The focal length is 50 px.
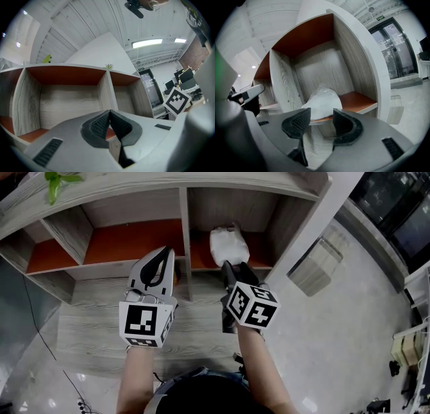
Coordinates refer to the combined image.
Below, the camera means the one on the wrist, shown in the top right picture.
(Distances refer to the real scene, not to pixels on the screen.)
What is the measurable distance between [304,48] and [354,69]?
0.232 m

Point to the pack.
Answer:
[321, 101]

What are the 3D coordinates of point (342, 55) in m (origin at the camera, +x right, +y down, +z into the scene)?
(0.088, -0.124, 0.196)

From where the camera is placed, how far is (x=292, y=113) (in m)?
0.061

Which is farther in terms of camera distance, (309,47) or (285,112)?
(309,47)

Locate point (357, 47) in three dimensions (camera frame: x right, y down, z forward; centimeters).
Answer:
(7.7, -8.2, 8.5)

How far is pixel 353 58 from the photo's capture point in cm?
12.4

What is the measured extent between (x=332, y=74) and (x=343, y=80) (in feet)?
0.172

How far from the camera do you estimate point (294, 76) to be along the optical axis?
23.0cm

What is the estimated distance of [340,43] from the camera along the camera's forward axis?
0.155 m

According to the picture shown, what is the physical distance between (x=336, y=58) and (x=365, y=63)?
0.143 m

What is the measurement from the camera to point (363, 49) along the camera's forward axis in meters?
0.072

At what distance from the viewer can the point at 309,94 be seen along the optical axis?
0.781 feet

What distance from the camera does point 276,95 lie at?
0.374ft

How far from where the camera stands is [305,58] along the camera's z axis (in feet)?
0.749

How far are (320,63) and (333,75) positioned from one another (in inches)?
3.20

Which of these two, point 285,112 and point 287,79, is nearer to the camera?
point 285,112
